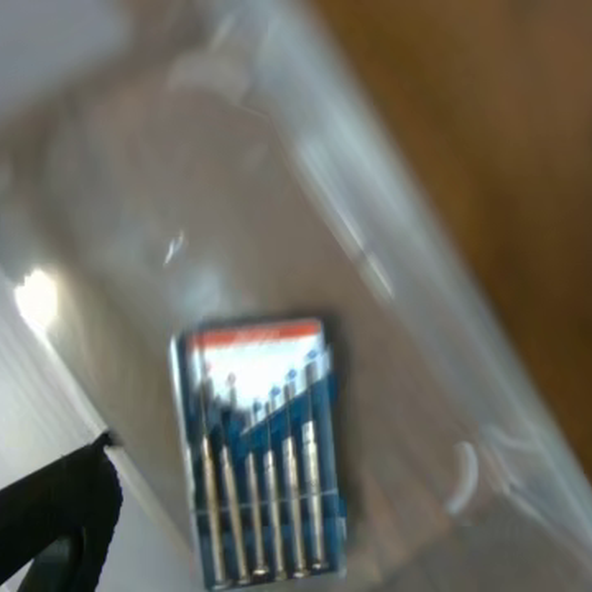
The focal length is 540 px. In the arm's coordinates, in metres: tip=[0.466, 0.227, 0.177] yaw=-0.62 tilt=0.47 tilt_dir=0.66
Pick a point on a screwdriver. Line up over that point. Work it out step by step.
Screwdriver: at (291, 388)
Going straight down, the gripper lands at: (320, 368)
Error right in the image: about -0.015 m
Error up in the image: about -0.010 m
Image right, in the arm's axes = (cos(yaw), sin(yaw)) = (cos(-0.62), sin(-0.62)) = (0.814, -0.581)
Image up, in the arm's axes = (-sin(yaw), cos(yaw)) = (0.581, 0.814)
Move = error right * image right + error up * image up = -0.015 * (0.814, -0.581) + (-0.010) * (0.581, 0.814) = (-0.018, 0.001) m
Goal = tip + move = (0.466, 0.227) + (-0.018, 0.001) = (0.448, 0.228) m
Length of the move = sqrt((-0.018)^2 + 0.001^2) = 0.018 m
Already lined up (within 0.02 m)? 0.018 < 0.02, so yes
